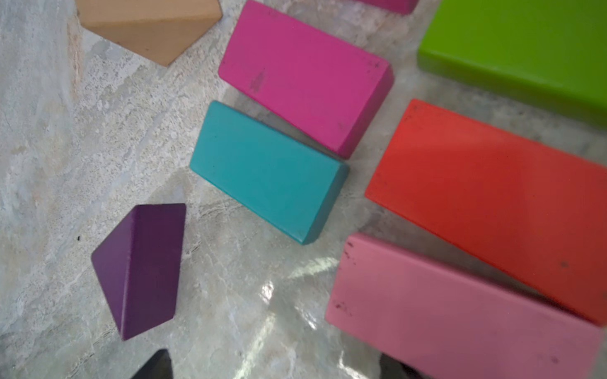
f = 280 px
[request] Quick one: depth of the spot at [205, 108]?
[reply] 13.4 centimeters
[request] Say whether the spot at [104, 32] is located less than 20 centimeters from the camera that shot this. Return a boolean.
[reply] true
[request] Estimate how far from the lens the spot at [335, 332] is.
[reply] 10.6 centimeters
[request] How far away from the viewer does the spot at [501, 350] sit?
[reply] 7.5 centimeters
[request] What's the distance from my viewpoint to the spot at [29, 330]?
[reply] 20.5 centimeters
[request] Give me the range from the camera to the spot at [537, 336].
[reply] 7.2 centimeters
